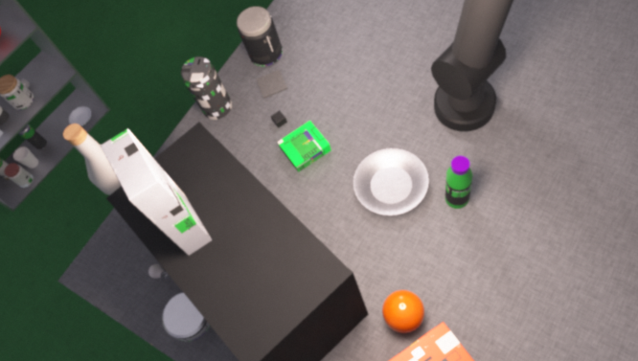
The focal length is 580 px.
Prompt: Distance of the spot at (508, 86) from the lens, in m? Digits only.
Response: 1.167

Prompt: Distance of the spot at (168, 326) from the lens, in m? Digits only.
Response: 1.021

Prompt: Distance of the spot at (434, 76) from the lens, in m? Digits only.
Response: 1.058

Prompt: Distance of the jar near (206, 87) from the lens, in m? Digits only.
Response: 1.153

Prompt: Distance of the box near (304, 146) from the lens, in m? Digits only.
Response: 1.153

